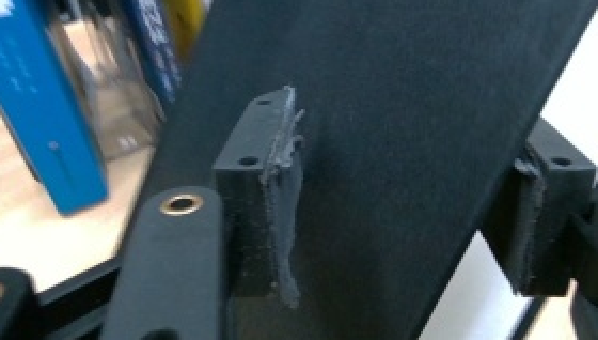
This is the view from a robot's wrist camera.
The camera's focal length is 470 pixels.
- Along the viewing direction, how far away is the black cover at (436, 45) (centimeters)? A rough figure will do.
- Looks like 8 centimetres.
- What's the camera's distance to the surface at (394, 161) (centimeters)? A rough figure will do.
- 9 centimetres, roughly.
- The surface at (259, 261) is how far from the camera (centimeters)? A rough figure will do.
- The depth is 8 centimetres.
- What depth does the camera see the surface at (567, 227) at (centimeters)? A rough figure will do.
- Somewhere near 7 centimetres.
- Tell me: the surface at (455, 114) or the surface at (315, 204), which is nearer the camera?
- The surface at (455, 114), by the look of it.
